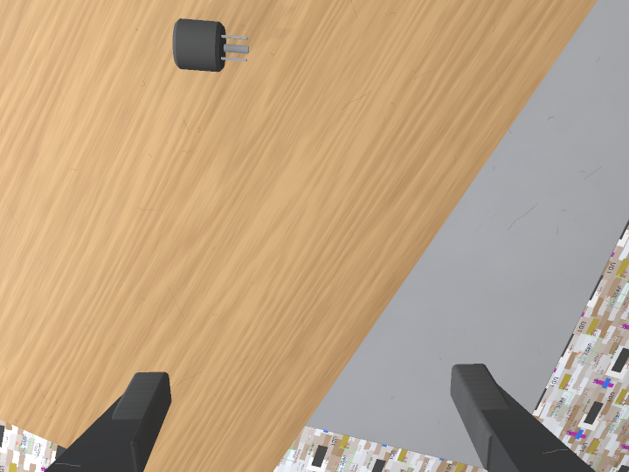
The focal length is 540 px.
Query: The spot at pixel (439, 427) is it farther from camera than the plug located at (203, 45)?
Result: Yes.
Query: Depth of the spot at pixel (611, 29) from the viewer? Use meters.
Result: 0.357
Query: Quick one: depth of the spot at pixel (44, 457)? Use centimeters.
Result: 153.8
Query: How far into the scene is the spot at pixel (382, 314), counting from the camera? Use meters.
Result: 0.415
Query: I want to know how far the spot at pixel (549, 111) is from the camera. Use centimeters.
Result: 37.2
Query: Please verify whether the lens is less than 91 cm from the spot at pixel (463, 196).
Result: Yes.
